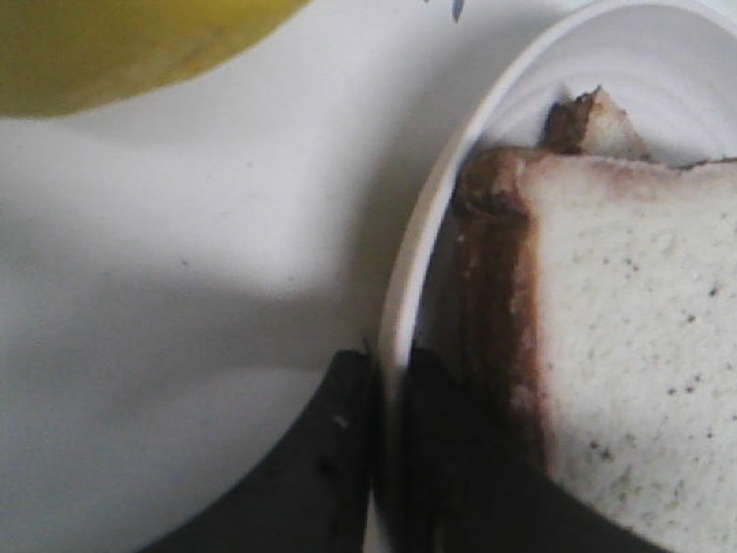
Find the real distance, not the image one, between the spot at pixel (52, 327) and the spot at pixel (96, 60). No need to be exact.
0.05 m
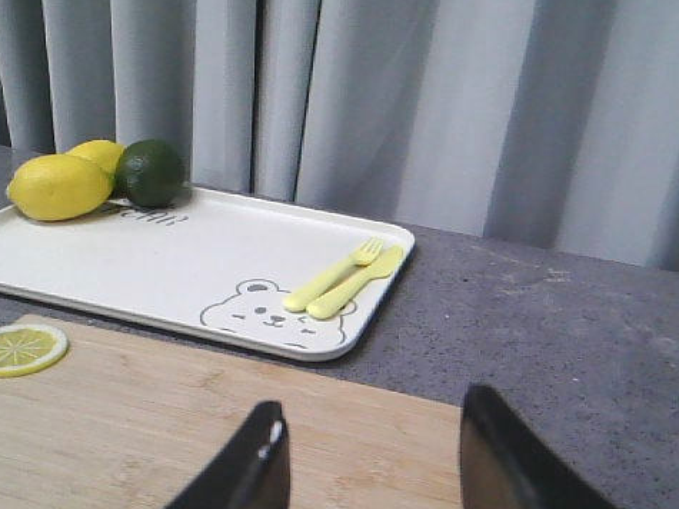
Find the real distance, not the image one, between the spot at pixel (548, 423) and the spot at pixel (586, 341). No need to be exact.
0.13 m
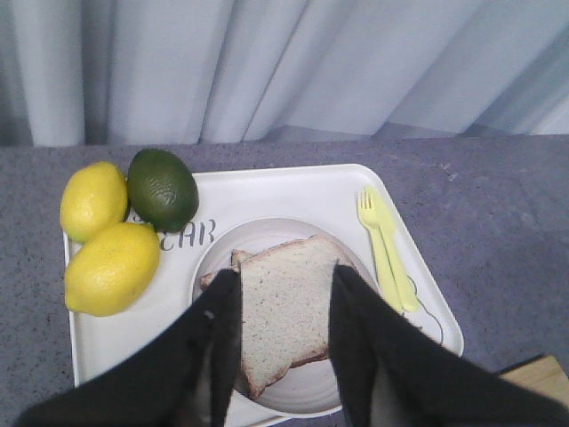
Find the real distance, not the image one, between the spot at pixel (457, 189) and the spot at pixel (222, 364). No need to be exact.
0.60 m
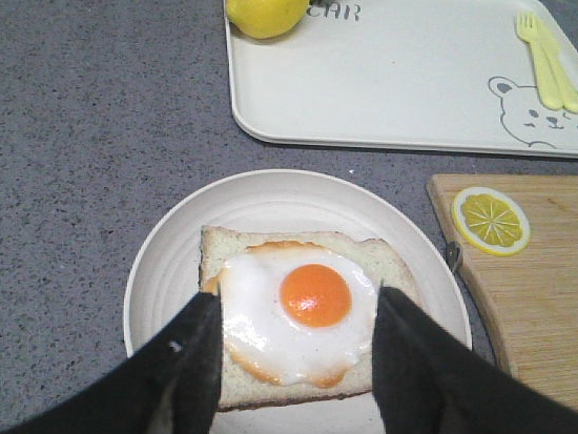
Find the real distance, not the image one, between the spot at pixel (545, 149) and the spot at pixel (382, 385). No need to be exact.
0.41 m
